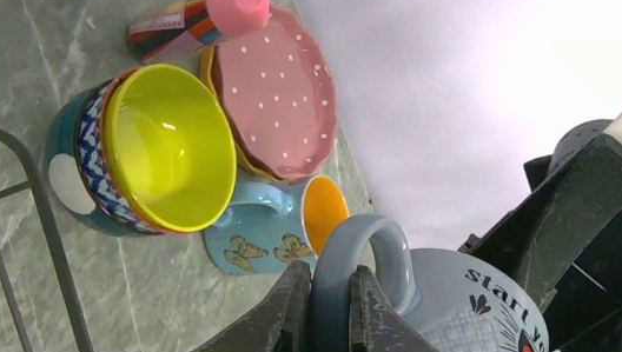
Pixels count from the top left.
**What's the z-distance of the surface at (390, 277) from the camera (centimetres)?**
~14.9 cm.

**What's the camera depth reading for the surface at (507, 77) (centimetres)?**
~69.0 cm.

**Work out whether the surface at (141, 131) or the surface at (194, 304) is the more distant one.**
The surface at (194, 304).

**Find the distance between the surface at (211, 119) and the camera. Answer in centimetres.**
~39.9 cm.

